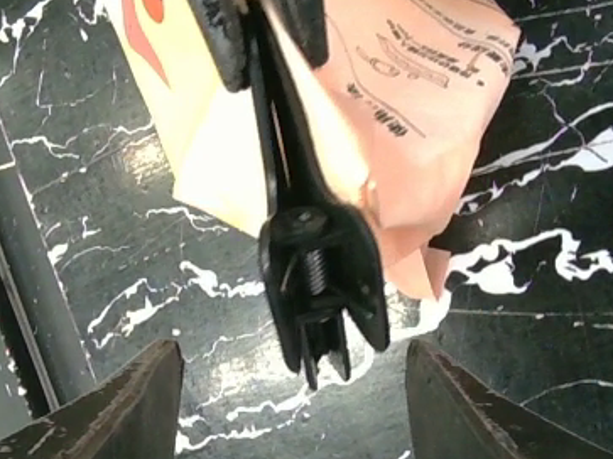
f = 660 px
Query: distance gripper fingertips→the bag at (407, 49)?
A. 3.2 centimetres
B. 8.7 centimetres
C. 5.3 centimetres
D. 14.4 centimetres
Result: B.
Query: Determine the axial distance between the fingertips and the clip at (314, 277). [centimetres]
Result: 0.7 centimetres.
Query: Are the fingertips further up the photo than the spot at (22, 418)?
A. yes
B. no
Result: A.
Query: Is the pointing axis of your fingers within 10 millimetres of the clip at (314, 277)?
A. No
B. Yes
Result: A.
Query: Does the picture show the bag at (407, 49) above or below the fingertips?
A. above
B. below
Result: A.
